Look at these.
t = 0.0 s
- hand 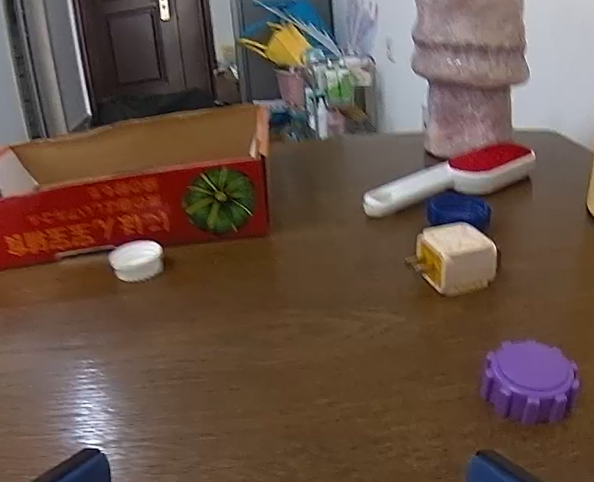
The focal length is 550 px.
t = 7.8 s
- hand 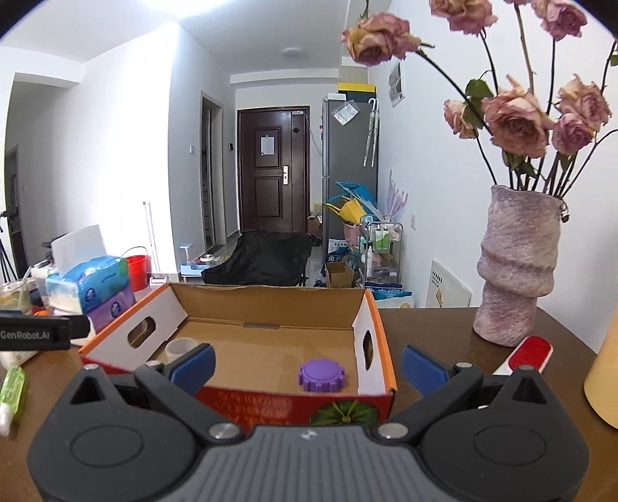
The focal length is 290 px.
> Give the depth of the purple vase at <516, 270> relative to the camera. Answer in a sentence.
The image puts the purple vase at <516, 270> at a depth of 12.8 in.
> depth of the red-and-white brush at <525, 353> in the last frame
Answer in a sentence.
From the lens, the red-and-white brush at <525, 353> in the last frame is about 11.8 in away.
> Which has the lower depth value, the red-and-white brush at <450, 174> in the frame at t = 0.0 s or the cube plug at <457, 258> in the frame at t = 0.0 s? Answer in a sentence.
Between the red-and-white brush at <450, 174> in the frame at t = 0.0 s and the cube plug at <457, 258> in the frame at t = 0.0 s, the one closer to the camera is the cube plug.
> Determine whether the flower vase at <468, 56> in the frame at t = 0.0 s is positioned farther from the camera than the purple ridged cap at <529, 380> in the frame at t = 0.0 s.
Yep.
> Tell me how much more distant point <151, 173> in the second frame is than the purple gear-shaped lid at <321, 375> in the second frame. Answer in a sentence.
The front-to-back separation from the purple gear-shaped lid at <321, 375> in the second frame back to point <151, 173> in the second frame is 77.6 in.
